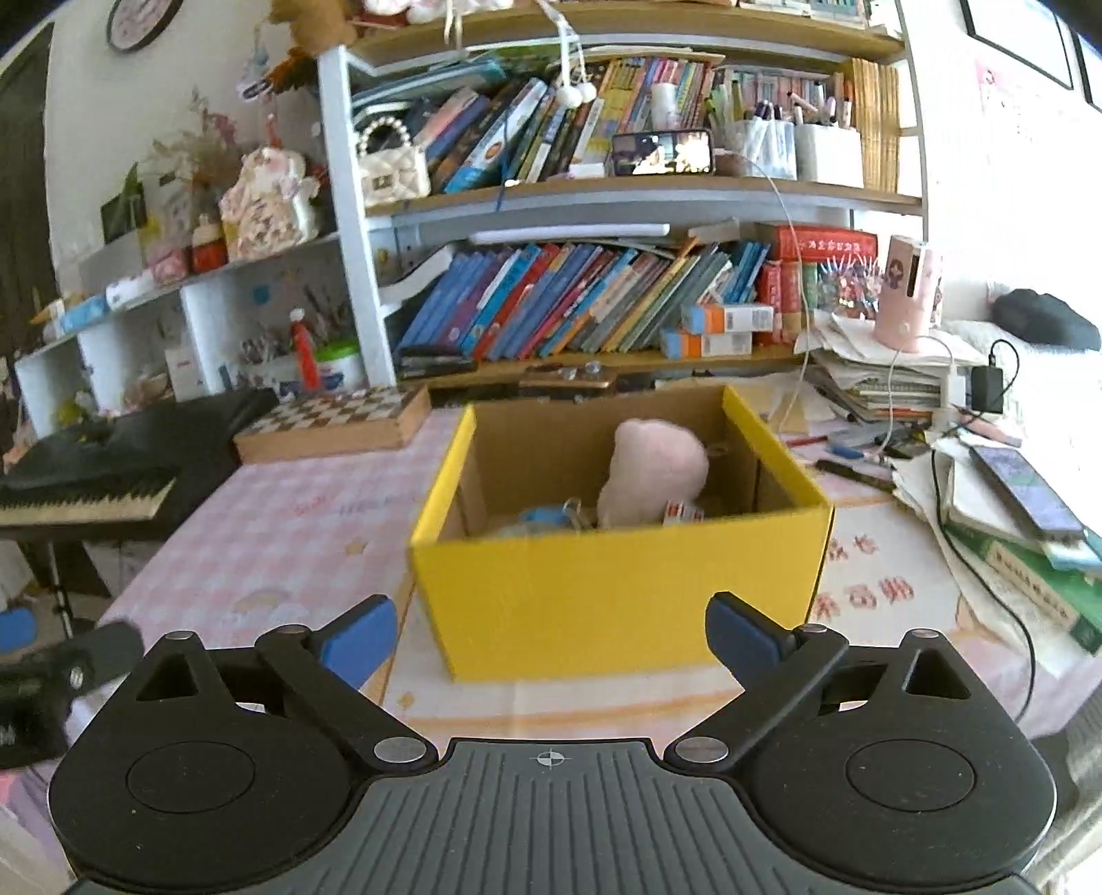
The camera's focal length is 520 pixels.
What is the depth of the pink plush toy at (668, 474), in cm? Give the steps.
Physical size ≈ 8.1 cm
Opposite edges: (608, 474), (707, 474)
Size in the image = 707 - 608 = 99 px
Depth = focal length * physical size / size in the image = 520 * 8.1 / 99 = 42.5 cm
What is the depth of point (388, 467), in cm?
62.6
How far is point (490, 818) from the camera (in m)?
0.04
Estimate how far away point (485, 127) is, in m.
0.65
